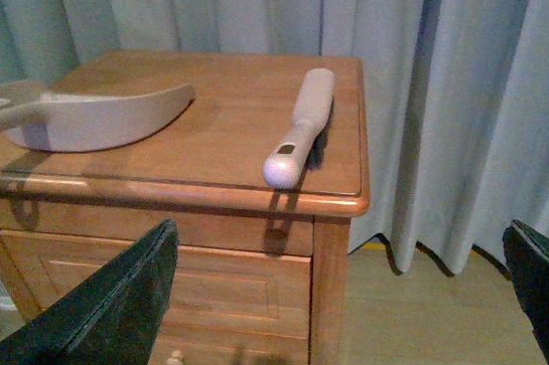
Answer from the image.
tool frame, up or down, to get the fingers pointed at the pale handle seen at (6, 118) down
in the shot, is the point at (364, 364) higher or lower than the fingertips lower
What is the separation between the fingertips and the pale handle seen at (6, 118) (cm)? 38.1 cm
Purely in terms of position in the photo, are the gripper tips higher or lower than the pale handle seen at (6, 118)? lower
